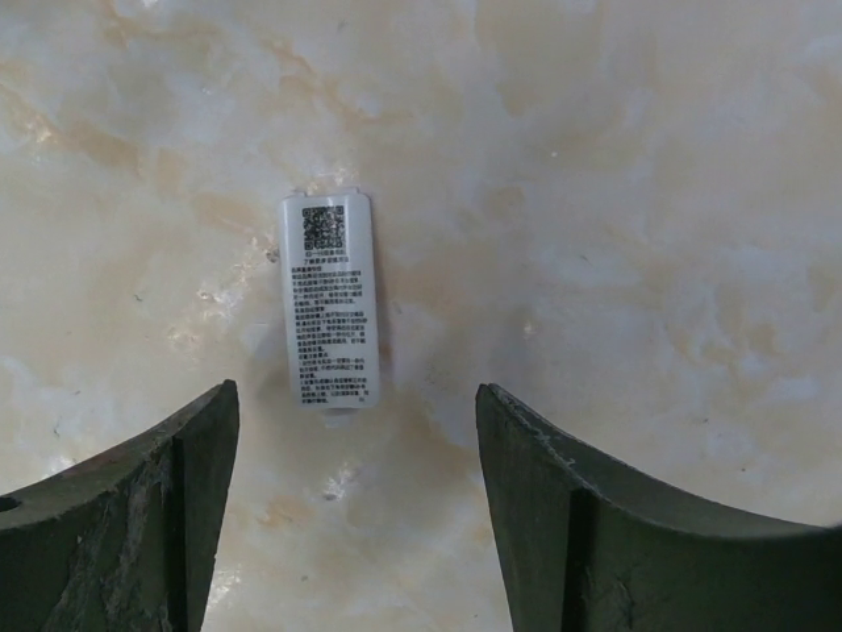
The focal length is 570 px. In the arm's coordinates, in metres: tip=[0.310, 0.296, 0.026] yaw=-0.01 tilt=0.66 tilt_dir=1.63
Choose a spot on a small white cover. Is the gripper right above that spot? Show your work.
Small white cover: at (328, 300)
Spot straight below the gripper: (358, 388)
Error right in the picture ≈ -0.008 m
Error up in the picture ≈ 0.024 m
Picture right, in the arm's axes = (cos(yaw), sin(yaw)) = (cos(-0.01), sin(-0.01)) = (1.000, -0.010)
Picture up, in the arm's axes = (-sin(yaw), cos(yaw)) = (0.010, 1.000)
Move = error right * picture right + error up * picture up = -0.008 * (1.000, -0.010) + 0.024 * (0.010, 1.000) = (-0.008, 0.024) m
Target = tip + move = (0.310, 0.296) + (-0.008, 0.024) = (0.302, 0.320) m
Distance to move = sqrt((-0.008)^2 + 0.024^2) = 0.025 m
Lined up (within 0.02 m)? 0.025 >= 0.02, so no
